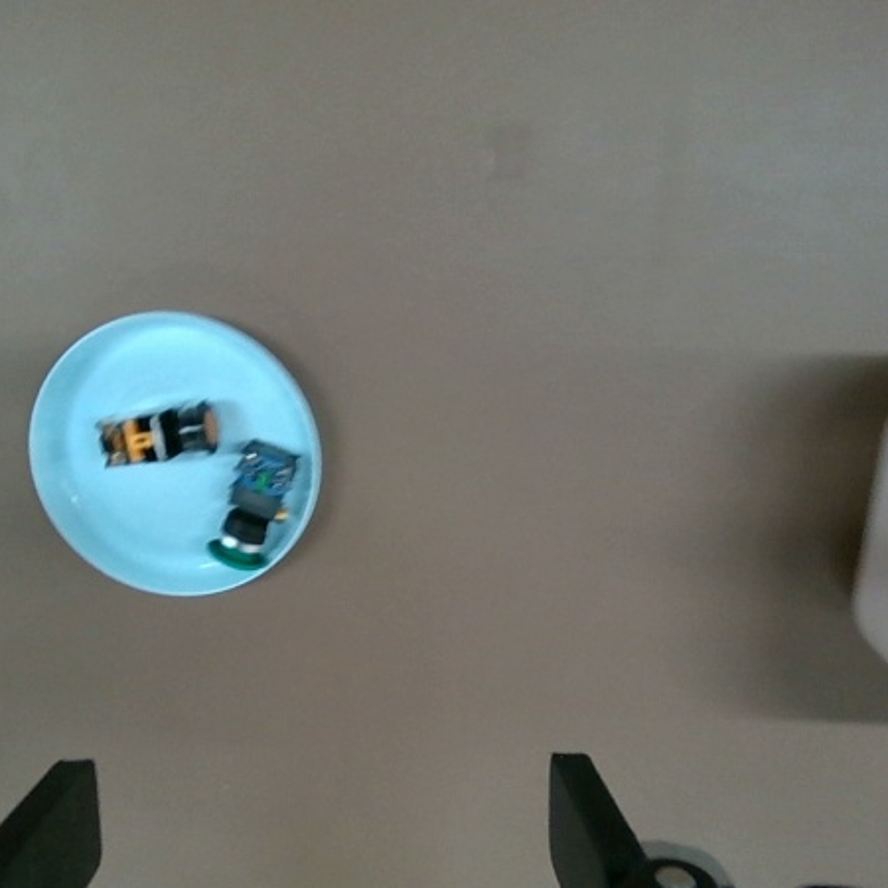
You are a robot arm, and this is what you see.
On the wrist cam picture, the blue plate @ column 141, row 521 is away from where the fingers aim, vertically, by 0.005 meters up.
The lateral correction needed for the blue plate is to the left.
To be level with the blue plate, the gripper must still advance 0.349 meters.
